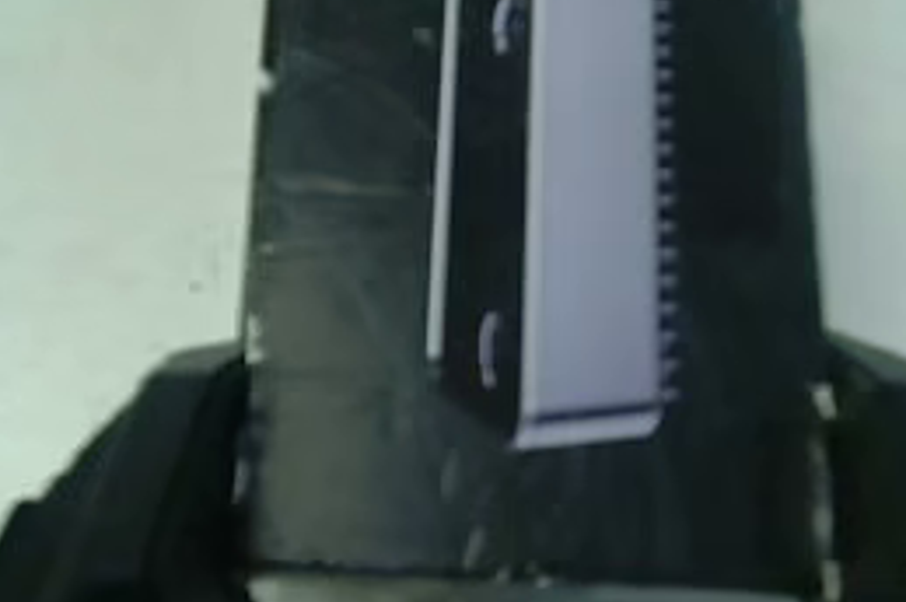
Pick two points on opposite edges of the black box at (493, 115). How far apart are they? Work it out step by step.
True size ≈ 5.8 cm
Edges: (261, 119), (803, 111)
Apparent size = √((803 − 261)² + (119 − 111)²) = 542 px
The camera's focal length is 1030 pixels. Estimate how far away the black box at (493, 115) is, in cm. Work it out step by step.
Depth = focal length × true size ÷ apparent size = 1030 × 5.8 ÷ 542 = 11.0 cm
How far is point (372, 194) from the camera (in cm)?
10.6
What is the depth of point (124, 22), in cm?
16.3
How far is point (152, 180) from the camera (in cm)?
15.4
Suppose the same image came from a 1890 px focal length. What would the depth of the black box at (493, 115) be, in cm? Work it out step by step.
Depth = focal length × true size ÷ apparent size = 1890 × 5.8 ÷ 542 = 20.2 cm
